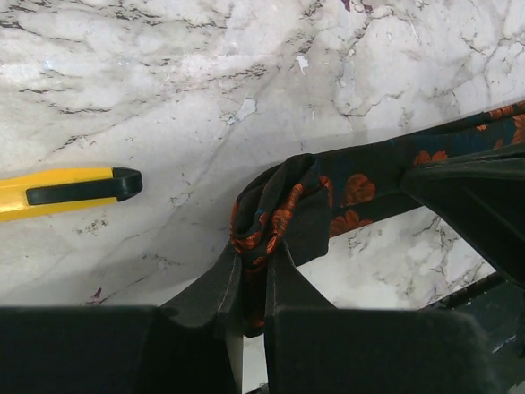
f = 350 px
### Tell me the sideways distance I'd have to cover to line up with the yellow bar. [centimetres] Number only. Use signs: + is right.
-8.5

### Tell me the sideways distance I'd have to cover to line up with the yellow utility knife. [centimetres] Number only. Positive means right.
-7.1

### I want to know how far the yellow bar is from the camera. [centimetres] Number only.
11.9

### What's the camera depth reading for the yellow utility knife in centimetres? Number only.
12.5

